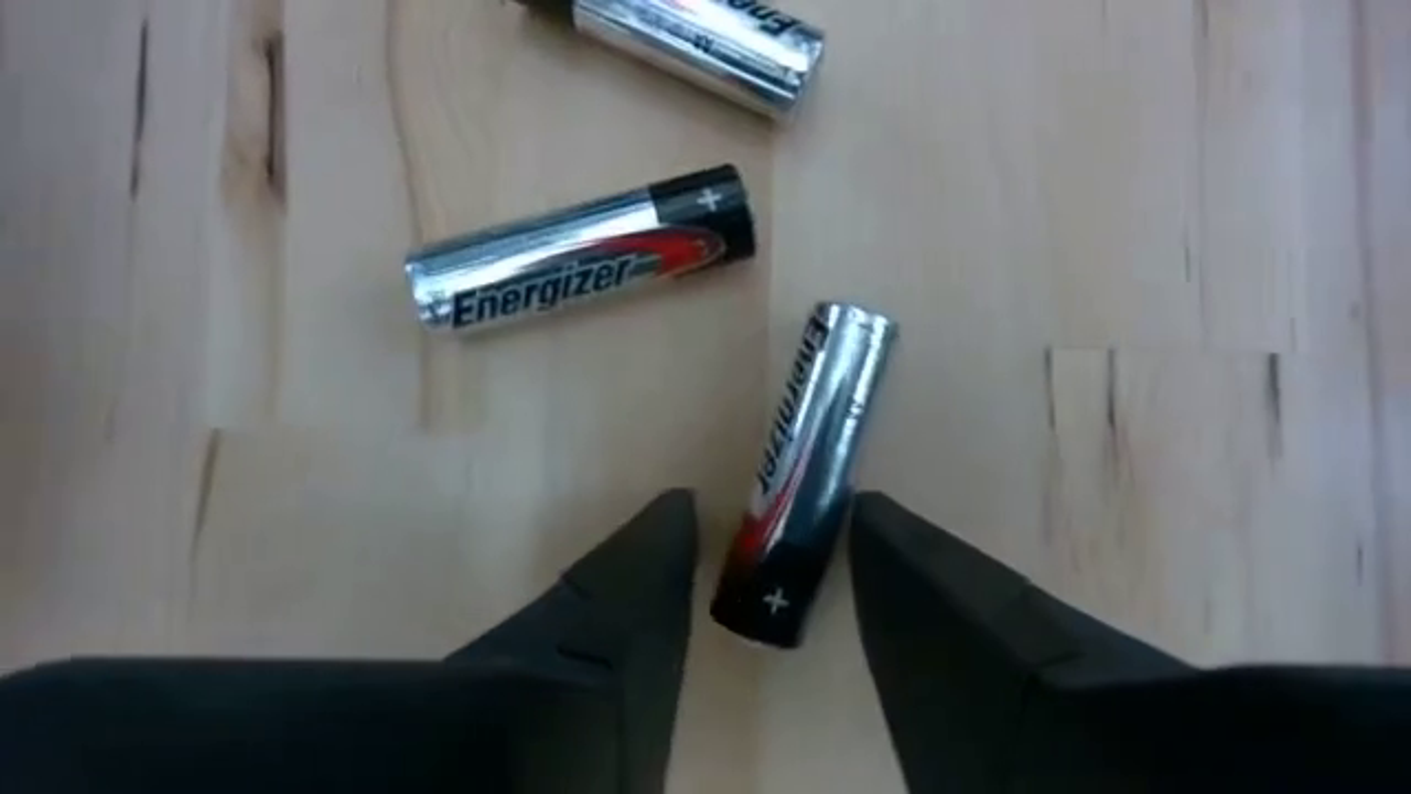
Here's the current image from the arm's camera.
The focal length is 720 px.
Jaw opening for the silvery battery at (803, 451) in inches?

0.5

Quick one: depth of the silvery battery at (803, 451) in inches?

3.8

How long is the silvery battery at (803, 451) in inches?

1.9

